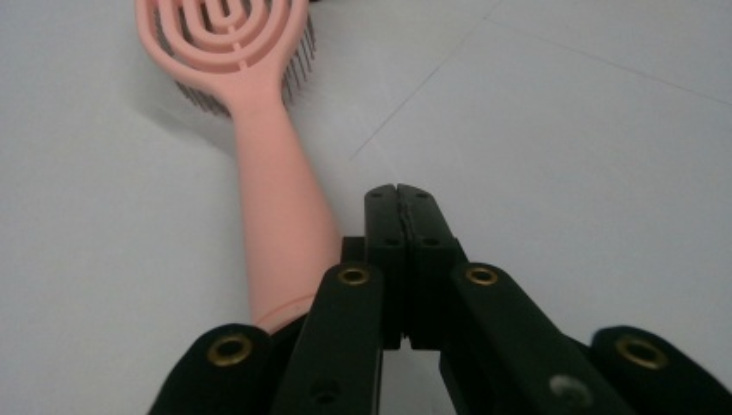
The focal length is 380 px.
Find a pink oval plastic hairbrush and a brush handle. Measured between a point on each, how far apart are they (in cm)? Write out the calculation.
Pink oval plastic hairbrush: pixel (221, 44), depth ≈ 14.8 cm
Brush handle: pixel (290, 229), depth ≈ 9.2 cm
Gap in the image plane ≈ 8.0 cm
Depth gap = 14.8 − 9.2 = 5.6 cm
Distance = √(gap in the image plane² + depth gap²) = √(8.0² + 5.6²) = 9.8 cm
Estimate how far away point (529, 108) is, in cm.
17.7
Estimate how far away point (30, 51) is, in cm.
19.2
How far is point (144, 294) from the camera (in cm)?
12.1
